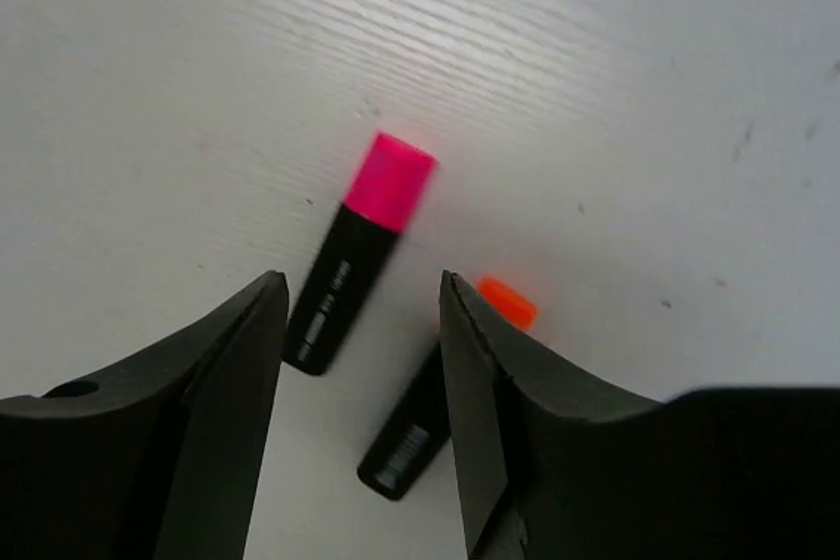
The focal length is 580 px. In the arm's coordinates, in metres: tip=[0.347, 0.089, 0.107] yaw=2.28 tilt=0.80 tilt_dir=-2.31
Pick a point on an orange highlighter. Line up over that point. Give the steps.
Orange highlighter: at (414, 437)
Spot straight below the gripper: (398, 241)
Error right in the image: about 0.006 m
Error up in the image: about -0.082 m
Image right, in the arm's axes = (cos(yaw), sin(yaw)) = (cos(2.28), sin(2.28)) = (-0.651, 0.759)
Image up, in the arm's axes = (-sin(yaw), cos(yaw)) = (-0.759, -0.651)
Move = error right * image right + error up * image up = 0.006 * (-0.651, 0.759) + (-0.082) * (-0.759, -0.651) = (0.058, 0.058) m
Target = tip + move = (0.347, 0.089) + (0.058, 0.058) = (0.405, 0.147) m
Distance to move = sqrt(0.058^2 + 0.058^2) = 0.082 m
Lined up before the move (within 0.02 m)? 0.082 >= 0.02, so no
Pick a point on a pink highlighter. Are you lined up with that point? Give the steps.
Pink highlighter: at (357, 274)
Spot straight below the gripper: (398, 241)
Error right in the image: about -0.017 m
Error up in the image: about -0.013 m
Image right, in the arm's axes = (cos(yaw), sin(yaw)) = (cos(2.28), sin(2.28)) = (-0.651, 0.759)
Image up, in the arm's axes = (-sin(yaw), cos(yaw)) = (-0.759, -0.651)
Move = error right * image right + error up * image up = -0.017 * (-0.651, 0.759) + (-0.013) * (-0.759, -0.651) = (0.021, -0.004) m
Target = tip + move = (0.347, 0.089) + (0.021, -0.004) = (0.368, 0.085) m
Distance to move = sqrt(0.021^2 + (-0.004)^2) = 0.021 m
Lined up (within 0.02 m)? 0.021 >= 0.02, so no
